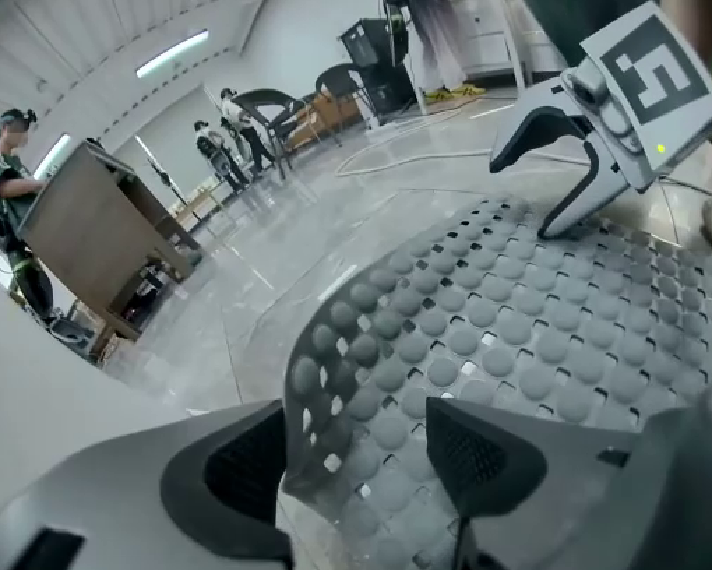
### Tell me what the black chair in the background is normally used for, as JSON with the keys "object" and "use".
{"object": "black chair", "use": "sitting on"}

### Pixel [433, 105] farther than pixel [409, 317] by? Roughly is fine.
1032 millimeters

### Estimate how far from the lens pixel [469, 123] is. Roughly is fine.
542 millimeters

### Check: pixel [500, 140] nearer than 400 millimeters to camera?
Yep

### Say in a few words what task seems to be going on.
Handling a bumpy grey mat

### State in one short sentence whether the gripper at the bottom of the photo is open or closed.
The gripper is open.

### Which sits closer to the camera, pixel [268, 238] or the curled mat seen at [546, 347], in this frame?
The curled mat seen at [546, 347]

